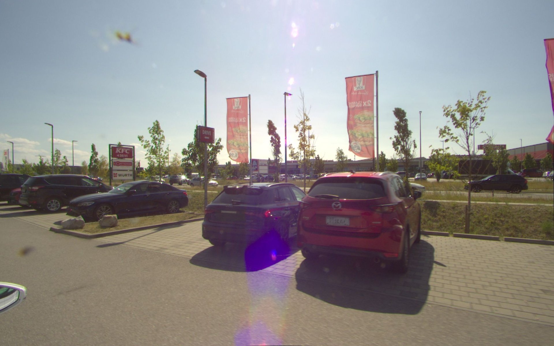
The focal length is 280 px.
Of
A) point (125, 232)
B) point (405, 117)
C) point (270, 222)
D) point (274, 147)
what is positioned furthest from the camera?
point (274, 147)

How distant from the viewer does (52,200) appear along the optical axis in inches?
511

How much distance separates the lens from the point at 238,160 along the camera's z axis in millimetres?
17557

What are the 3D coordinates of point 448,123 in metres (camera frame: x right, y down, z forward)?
(6.76, -2.10, 11.21)

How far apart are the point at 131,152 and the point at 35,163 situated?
1239 inches

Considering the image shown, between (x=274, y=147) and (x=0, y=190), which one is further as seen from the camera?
(x=274, y=147)

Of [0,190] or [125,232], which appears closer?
[125,232]

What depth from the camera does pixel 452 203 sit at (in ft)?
48.3

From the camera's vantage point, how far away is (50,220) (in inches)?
414

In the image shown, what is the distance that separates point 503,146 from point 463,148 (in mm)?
36676

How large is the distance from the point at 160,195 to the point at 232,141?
644cm

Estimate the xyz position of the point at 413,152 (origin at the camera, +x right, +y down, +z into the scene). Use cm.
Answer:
(947, -170, 1966)

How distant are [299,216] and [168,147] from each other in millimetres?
19679

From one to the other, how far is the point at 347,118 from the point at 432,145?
4.06m

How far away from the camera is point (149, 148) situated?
2198 cm

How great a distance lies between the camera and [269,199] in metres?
5.84

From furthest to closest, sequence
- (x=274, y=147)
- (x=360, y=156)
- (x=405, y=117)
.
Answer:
(x=274, y=147) → (x=405, y=117) → (x=360, y=156)

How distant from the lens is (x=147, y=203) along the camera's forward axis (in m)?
11.7

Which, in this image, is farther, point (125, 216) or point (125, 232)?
point (125, 216)

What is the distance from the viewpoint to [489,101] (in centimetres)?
1074

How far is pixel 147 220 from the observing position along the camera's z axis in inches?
399

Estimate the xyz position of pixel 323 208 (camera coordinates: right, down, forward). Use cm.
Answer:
(74, 47, 450)

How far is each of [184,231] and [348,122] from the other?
9.58 m
